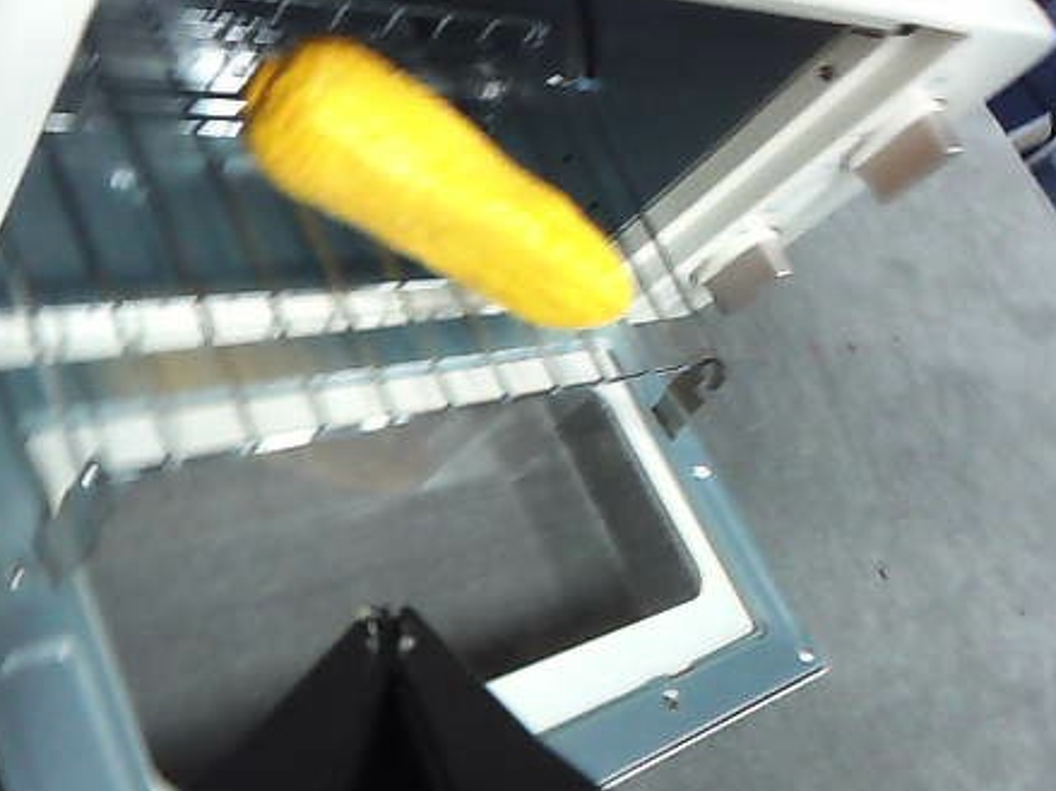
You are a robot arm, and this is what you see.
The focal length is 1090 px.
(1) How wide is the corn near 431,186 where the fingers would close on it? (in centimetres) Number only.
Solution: 4.1
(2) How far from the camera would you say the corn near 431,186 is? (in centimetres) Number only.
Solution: 29.8
